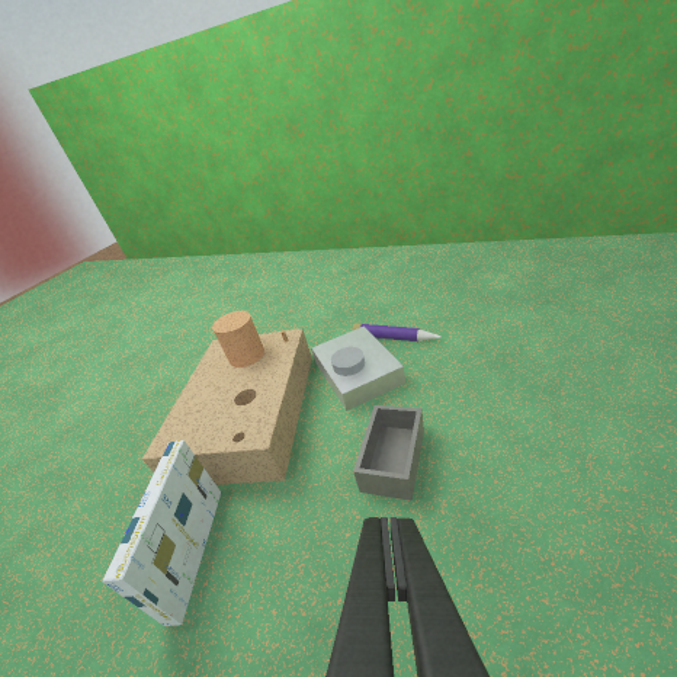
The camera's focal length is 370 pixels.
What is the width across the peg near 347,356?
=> roughly 37 mm
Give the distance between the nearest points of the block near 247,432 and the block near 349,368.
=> roughly 8 mm
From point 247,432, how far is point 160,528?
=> roughly 102 mm
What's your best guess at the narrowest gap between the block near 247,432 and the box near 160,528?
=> roughly 9 mm
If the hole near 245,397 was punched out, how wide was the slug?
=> roughly 24 mm
